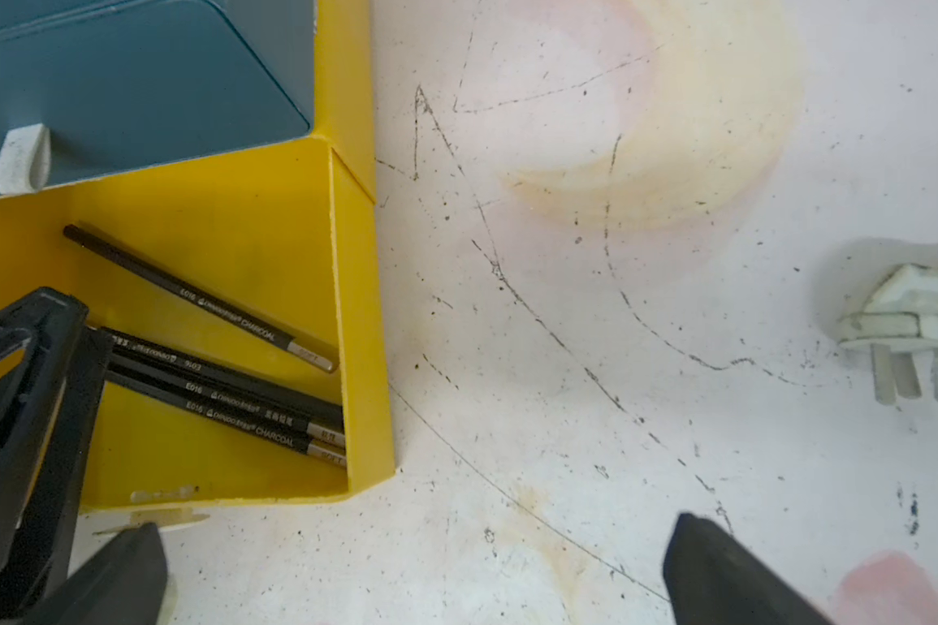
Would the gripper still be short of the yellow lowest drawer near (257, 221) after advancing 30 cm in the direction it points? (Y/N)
N.
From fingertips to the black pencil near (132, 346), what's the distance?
I estimate 22.5 cm.
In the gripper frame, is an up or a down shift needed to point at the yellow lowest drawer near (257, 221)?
Move down.
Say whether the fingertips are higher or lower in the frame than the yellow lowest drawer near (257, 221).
In the frame, the fingertips appear lower than the yellow lowest drawer near (257, 221).
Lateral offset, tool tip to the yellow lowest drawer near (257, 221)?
Roughly 8.1 cm to the left.
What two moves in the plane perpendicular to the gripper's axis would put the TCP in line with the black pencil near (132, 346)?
Go 14.0 cm to the left and 7.7 cm down.
